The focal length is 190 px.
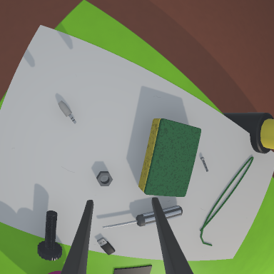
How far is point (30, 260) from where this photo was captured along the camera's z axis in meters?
0.232

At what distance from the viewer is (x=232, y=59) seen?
51.04 inches

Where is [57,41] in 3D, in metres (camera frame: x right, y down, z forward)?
(-0.107, -0.133, 0.220)

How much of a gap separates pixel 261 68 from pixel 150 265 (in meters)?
1.850

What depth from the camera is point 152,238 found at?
0.974ft

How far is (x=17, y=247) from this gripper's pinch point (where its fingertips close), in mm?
227

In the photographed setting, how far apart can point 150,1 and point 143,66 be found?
113.3 cm

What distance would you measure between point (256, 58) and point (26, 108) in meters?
1.870

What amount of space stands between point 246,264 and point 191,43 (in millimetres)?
1279

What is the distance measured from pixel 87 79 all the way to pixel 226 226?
0.406m

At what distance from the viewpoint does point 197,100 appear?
29.7cm

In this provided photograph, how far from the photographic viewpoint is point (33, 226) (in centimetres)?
23.1

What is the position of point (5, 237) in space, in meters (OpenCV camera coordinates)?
(-0.208, 0.164, 0.217)

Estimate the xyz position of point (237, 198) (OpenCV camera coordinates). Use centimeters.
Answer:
(22.4, 13.4, 35.7)

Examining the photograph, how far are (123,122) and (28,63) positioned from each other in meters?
0.157

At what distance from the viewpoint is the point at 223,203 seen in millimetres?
339

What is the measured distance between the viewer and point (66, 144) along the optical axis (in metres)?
0.239

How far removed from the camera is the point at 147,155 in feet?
0.873

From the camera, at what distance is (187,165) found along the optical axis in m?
0.264
